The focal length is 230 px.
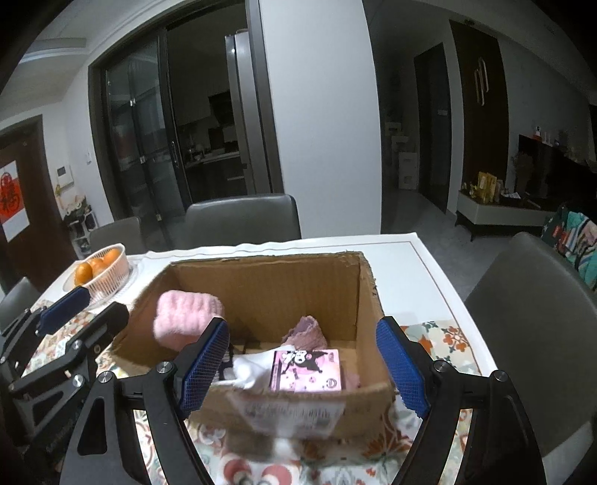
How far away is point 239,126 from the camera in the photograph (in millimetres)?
1341

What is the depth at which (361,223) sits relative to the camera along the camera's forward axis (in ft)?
4.592

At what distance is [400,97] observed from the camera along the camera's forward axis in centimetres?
269.7

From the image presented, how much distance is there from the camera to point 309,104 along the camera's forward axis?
40.88 inches

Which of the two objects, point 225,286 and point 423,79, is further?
point 423,79

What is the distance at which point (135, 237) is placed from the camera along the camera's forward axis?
663mm

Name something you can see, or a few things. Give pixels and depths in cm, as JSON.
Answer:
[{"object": "pink cartoon-printed tissue pack", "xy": [308, 369], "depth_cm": 20.9}, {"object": "fluffy pink folded cloth", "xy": [185, 317], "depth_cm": 19.8}]

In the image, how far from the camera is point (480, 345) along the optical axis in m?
0.242

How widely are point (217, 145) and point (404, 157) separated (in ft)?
9.484

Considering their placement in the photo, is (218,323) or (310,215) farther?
(310,215)

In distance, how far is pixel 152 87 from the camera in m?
1.029

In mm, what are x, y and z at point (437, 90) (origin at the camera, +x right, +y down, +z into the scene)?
(1590, -1948, 1801)

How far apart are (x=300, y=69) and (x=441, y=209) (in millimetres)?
2322

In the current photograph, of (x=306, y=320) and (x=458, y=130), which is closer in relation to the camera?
(x=306, y=320)

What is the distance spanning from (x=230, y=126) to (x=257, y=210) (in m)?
3.301

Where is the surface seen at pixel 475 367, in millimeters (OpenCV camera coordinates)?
(237, 151, 220)

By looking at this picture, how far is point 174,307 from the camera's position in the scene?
0.203 meters

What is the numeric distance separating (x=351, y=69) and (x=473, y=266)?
1.645 m
